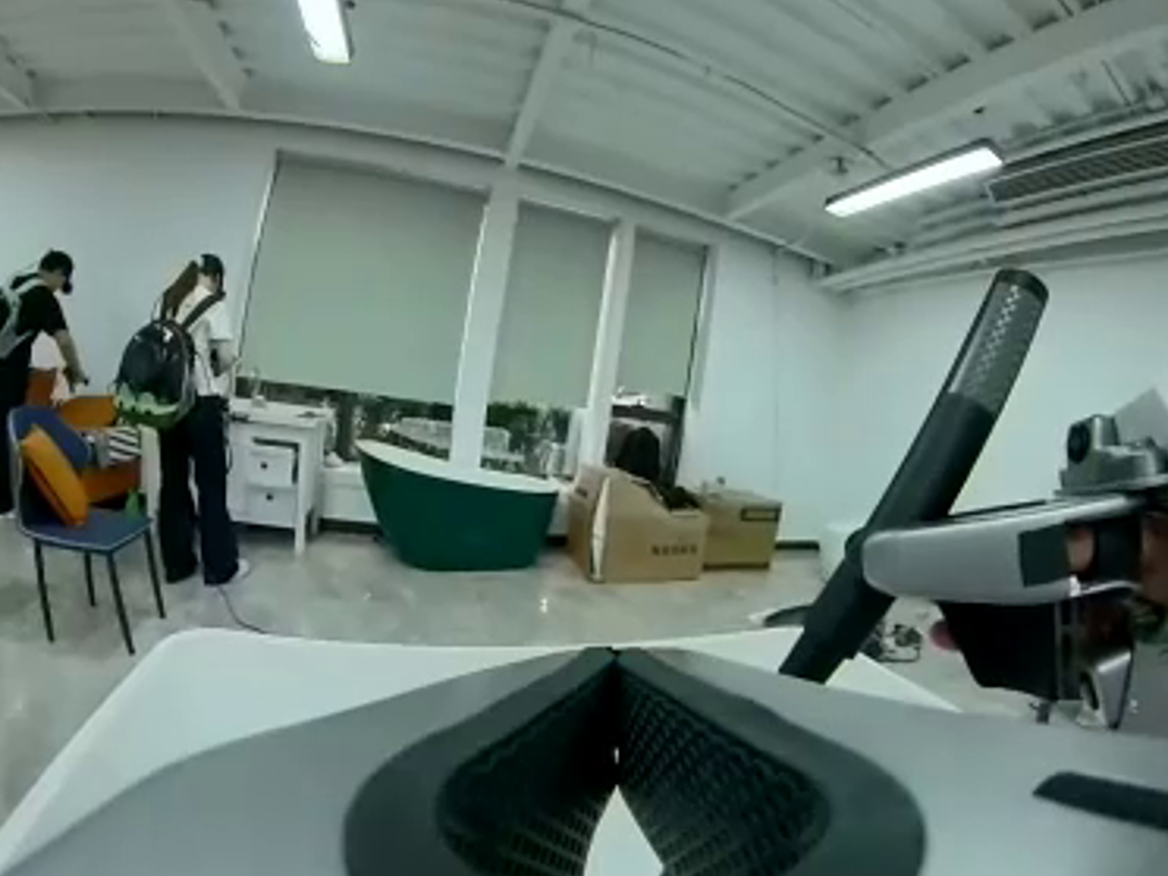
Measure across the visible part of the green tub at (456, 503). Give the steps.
Physical size ≈ 102.3 cm
Edges: (369, 497), (544, 536)
Apparent size = √((544 - 369)² + (536 - 497)²) = 179 px
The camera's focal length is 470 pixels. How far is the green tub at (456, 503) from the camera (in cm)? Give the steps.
Distance from the camera = focal length × physical size / apparent size = 470 × 102.3 / 179 = 268.6 cm
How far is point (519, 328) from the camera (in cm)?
329.2
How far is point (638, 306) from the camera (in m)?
3.553
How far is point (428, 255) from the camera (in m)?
3.038
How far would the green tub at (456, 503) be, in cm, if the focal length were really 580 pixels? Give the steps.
Distance from the camera = focal length × physical size / apparent size = 580 × 102.3 / 179 = 331.5 cm
